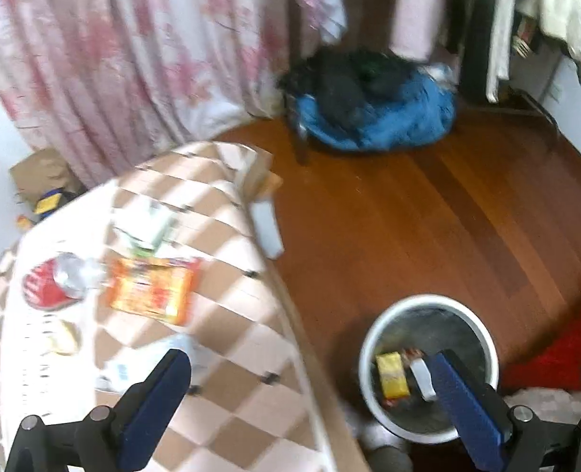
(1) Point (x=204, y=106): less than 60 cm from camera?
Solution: no
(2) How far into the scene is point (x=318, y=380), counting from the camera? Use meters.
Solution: about 0.280 m
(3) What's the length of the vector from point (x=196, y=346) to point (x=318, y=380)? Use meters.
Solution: about 0.133 m
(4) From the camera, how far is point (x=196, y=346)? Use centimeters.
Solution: about 27.6 cm
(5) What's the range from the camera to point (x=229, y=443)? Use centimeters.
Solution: about 21.9 cm
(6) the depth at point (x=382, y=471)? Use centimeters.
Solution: about 43.7 cm
